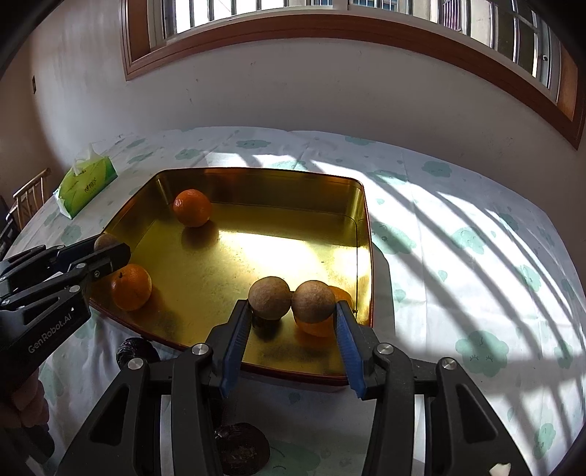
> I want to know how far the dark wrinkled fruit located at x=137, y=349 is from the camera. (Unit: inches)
4 inches
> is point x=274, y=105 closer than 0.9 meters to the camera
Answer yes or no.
yes
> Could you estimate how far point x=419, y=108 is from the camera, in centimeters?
38 centimeters
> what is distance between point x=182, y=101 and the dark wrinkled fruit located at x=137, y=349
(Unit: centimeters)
74 centimeters
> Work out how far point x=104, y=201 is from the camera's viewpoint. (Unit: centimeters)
29 centimeters
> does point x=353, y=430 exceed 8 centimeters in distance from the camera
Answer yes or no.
yes
